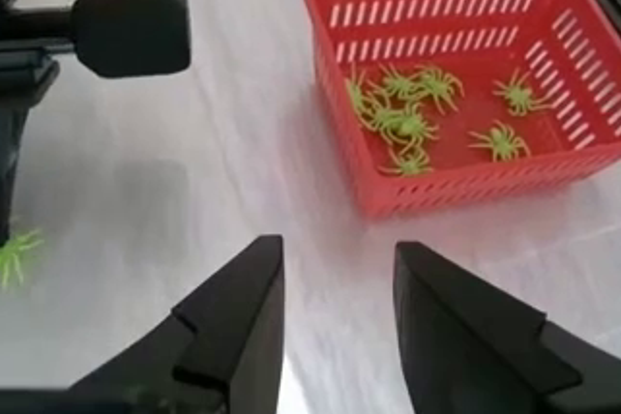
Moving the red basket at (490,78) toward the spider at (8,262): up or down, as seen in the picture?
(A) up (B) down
B
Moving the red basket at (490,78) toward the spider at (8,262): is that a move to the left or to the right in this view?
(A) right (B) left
B
